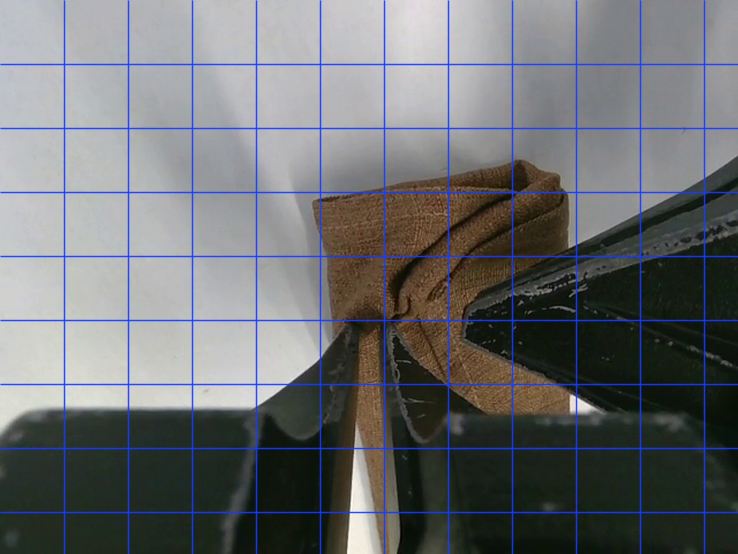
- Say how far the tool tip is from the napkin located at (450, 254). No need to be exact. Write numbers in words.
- four centimetres
